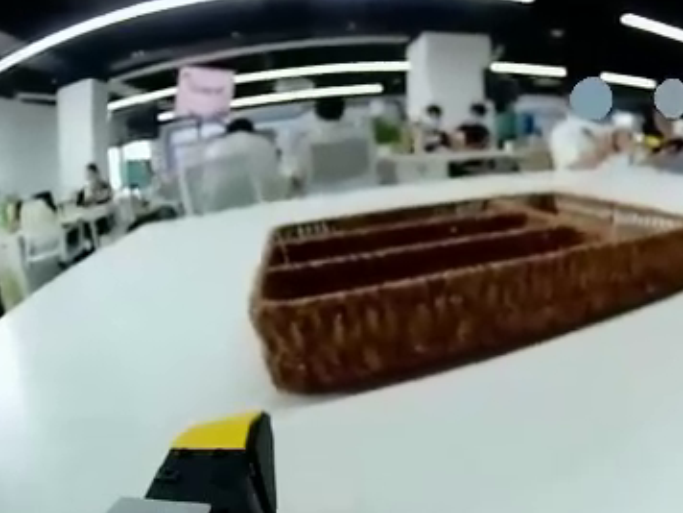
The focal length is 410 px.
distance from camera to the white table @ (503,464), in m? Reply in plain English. From the lens, the white table @ (503,464) is about 0.139 metres away.
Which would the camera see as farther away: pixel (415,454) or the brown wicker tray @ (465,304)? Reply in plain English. Looking at pixel (415,454) and the brown wicker tray @ (465,304), the one further back is the brown wicker tray @ (465,304).
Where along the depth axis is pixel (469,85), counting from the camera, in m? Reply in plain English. The camera is separated from pixel (469,85) by 3.653 metres.
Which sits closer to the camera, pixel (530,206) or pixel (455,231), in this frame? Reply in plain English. Checking pixel (530,206) against pixel (455,231), the one with less depth is pixel (455,231).
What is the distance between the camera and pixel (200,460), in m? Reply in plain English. The camera depth at pixel (200,460) is 0.092 metres.
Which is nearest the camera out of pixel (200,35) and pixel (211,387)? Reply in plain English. Comparing pixel (200,35) and pixel (211,387), the smaller distance from the camera belongs to pixel (211,387).
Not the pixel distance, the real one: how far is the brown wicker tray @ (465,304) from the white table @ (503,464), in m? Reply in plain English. In the real scene, the brown wicker tray @ (465,304) and the white table @ (503,464) are separated by 0.098 metres, point to point.
